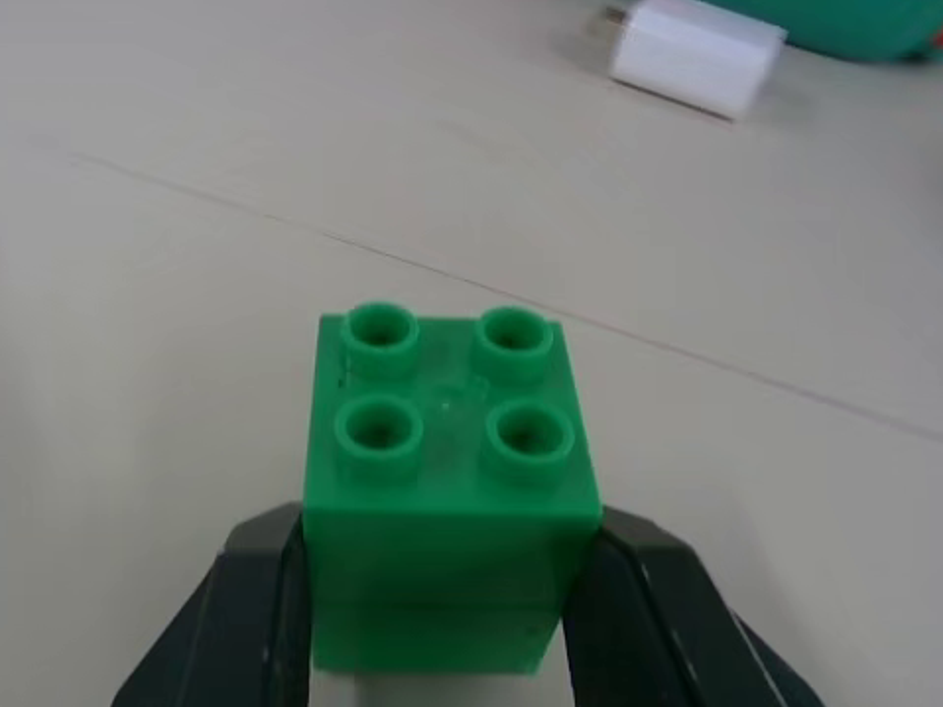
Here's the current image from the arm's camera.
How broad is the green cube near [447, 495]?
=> 3.1 cm
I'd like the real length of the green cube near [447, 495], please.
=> 4.4 cm
